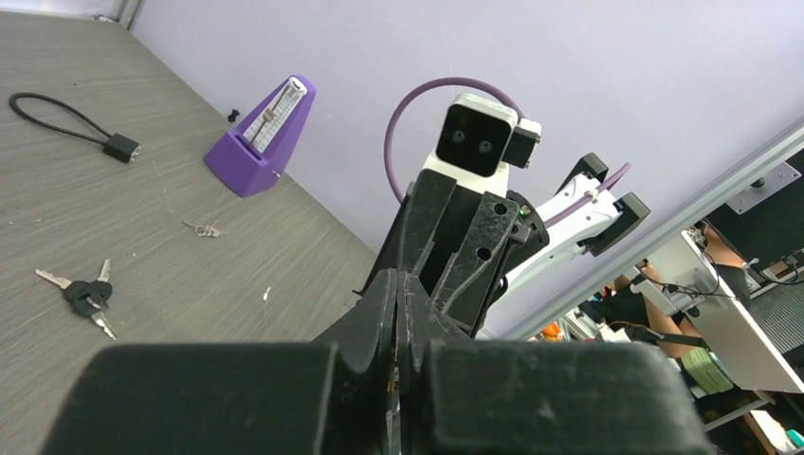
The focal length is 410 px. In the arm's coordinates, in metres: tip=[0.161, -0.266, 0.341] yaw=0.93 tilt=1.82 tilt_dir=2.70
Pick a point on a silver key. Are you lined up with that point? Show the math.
Silver key: at (99, 318)
Spot straight below the gripper: below the picture
Offset right in the picture ≈ -0.112 m
Offset up in the picture ≈ 0.175 m
Picture right, in the arm's axes = (cos(yaw), sin(yaw)) = (cos(0.93), sin(0.93)) = (0.598, 0.802)
Picture up, in the arm's axes = (-sin(yaw), cos(yaw)) = (-0.802, 0.598)
Move = offset right × picture right + offset up × picture up = -0.112 × (0.598, 0.802) + 0.175 × (-0.802, 0.598) = (-0.207, 0.015) m
Goal = tip + move = (0.161, -0.266) + (-0.207, 0.015) = (-0.046, -0.251) m
Length of the move = √((-0.207)² + 0.015²) = 0.208 m
Lined up (within 0.02 m)? 0.208 ≥ 0.02, so no
